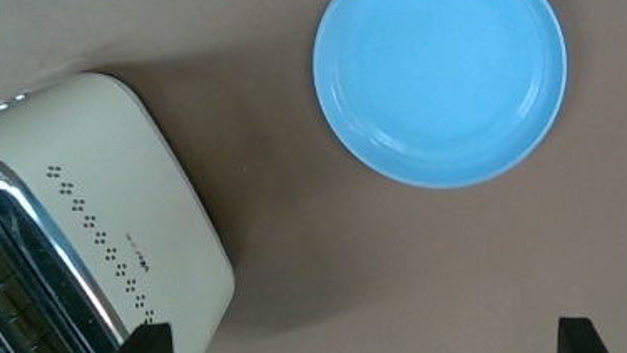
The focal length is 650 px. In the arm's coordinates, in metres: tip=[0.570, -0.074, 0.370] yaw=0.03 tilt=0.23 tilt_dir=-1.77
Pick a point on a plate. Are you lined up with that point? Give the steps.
Plate: pixel (442, 47)
Spot straight below the gripper: (422, 22)
Gap right in the picture ≈ 0.015 m
Gap up in the picture ≈ -0.020 m
Picture right, in the arm's axes = (cos(yaw), sin(yaw)) = (cos(0.03), sin(0.03)) = (1.000, 0.030)
Picture up, in the arm's axes = (-sin(yaw), cos(yaw)) = (-0.030, 1.000)
Move = gap right × picture right + gap up × picture up = 0.015 × (1.000, 0.030) + (-0.020) × (-0.030, 1.000) = (0.016, -0.020) m
New position = tip + move = (0.570, -0.074) + (0.016, -0.020) = (0.586, -0.094) m
Length of the move = √(0.016² + (-0.020)²) = 0.026 m
Lined up (within 0.02 m)? 0.026 ≥ 0.02, so no
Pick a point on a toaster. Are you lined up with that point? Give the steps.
Toaster: pixel (44, 231)
Spot straight below the gripper: (422, 22)
Gap right in the picture ≈ -0.225 m
Gap up in the picture ≈ -0.088 m
Picture right, in the arm's axes = (cos(yaw), sin(yaw)) = (cos(0.03), sin(0.03)) = (1.000, 0.030)
Picture up, in the arm's axes = (-sin(yaw), cos(yaw)) = (-0.030, 1.000)
Move = gap right × picture right + gap up × picture up = -0.225 × (1.000, 0.030) + (-0.088) × (-0.030, 1.000) = (-0.222, -0.095) m
New position = tip + move = (0.570, -0.074) + (-0.222, -0.095) = (0.348, -0.169) m
Length of the move = √((-0.222)² + (-0.095)²) = 0.241 m
Lined up (within 0.02 m)? 0.241 ≥ 0.02, so no
